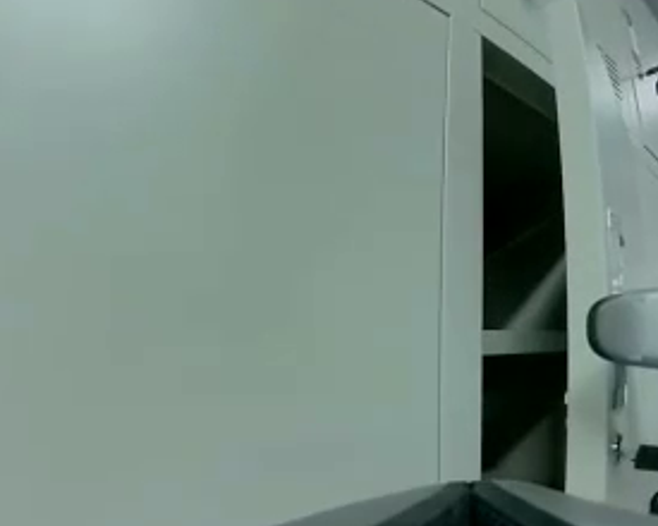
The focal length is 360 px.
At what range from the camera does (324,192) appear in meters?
0.16

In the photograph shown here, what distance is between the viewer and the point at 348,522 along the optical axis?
0.259ft

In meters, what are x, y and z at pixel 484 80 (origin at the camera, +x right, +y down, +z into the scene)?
(0.114, -0.150, 0.255)

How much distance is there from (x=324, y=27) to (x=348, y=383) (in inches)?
6.76

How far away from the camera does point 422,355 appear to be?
165mm

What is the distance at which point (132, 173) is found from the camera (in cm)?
13.4

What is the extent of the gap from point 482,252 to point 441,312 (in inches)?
2.18

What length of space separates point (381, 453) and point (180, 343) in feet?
0.31

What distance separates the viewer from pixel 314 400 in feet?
0.47

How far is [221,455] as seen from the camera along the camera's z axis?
12.8 centimetres

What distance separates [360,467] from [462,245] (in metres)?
0.12

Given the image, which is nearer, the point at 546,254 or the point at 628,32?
the point at 546,254

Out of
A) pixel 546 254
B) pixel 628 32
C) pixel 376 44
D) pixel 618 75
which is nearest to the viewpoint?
pixel 376 44

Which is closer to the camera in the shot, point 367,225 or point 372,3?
point 367,225

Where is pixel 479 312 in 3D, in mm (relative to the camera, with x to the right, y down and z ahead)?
(80, 26, 182)

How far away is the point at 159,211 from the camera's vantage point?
0.14m

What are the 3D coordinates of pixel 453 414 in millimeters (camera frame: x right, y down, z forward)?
(60, 78, 166)

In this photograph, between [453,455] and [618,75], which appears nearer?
[453,455]

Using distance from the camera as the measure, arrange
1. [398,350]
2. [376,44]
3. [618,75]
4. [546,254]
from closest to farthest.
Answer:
[398,350]
[376,44]
[546,254]
[618,75]

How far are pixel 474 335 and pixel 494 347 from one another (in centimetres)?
1.6

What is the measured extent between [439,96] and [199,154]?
0.13 meters

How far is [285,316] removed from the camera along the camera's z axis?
0.15 meters

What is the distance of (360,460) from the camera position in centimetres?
14.6
